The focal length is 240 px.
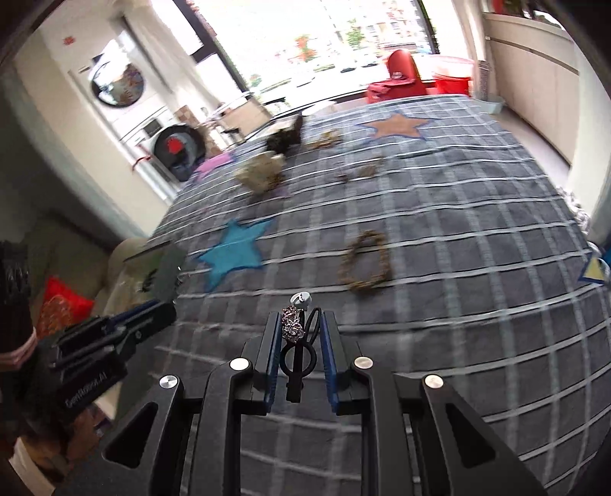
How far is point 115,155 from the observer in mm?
892

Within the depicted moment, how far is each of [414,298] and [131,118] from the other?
1.996 meters

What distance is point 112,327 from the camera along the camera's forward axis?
0.436 feet

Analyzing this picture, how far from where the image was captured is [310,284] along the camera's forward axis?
0.222 m

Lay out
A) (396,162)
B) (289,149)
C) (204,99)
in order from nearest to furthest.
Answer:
(396,162) → (289,149) → (204,99)

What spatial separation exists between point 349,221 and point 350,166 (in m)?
0.111

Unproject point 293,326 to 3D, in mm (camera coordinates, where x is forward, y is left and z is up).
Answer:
(126, 3, -36)

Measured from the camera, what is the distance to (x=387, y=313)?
0.571 feet

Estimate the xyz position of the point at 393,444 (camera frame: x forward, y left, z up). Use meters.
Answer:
(0.041, -0.023, -0.044)

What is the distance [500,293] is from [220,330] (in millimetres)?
268

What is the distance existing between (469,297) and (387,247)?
0.089m

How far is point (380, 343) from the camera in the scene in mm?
162

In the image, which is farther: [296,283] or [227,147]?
[227,147]

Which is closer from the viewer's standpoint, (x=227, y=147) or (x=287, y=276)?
(x=287, y=276)

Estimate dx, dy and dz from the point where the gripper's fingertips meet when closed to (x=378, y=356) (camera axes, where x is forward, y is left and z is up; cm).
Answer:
(2.8, -5.7, -3.5)

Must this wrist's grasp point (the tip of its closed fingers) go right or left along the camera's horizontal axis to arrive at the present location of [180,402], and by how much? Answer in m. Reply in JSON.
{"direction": "left", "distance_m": 0.039}

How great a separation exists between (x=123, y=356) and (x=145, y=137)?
1.885m

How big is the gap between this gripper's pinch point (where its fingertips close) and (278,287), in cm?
10.9

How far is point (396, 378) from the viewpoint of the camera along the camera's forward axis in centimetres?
6.9

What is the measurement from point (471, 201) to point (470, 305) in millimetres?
120

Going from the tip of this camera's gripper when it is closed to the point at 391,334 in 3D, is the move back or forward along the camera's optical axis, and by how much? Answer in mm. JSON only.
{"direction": "forward", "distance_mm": 33}

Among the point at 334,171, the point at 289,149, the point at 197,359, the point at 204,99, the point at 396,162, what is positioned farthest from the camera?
the point at 204,99

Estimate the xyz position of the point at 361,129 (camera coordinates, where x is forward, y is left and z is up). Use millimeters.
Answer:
(372, -113, 240)

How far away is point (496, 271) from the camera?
0.146m

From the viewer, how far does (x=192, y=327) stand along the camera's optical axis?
0.832ft

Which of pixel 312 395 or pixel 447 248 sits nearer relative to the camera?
pixel 312 395

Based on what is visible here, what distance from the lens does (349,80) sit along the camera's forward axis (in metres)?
1.575
